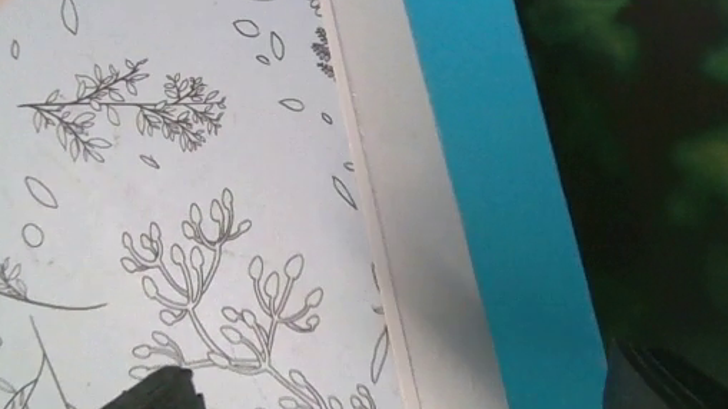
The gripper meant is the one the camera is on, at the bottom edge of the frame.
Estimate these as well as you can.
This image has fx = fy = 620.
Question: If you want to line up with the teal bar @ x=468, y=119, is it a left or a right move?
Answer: Right.

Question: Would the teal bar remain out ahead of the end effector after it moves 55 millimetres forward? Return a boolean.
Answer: False

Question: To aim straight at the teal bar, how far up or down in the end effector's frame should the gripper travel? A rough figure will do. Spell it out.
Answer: Thirty-two millimetres up.

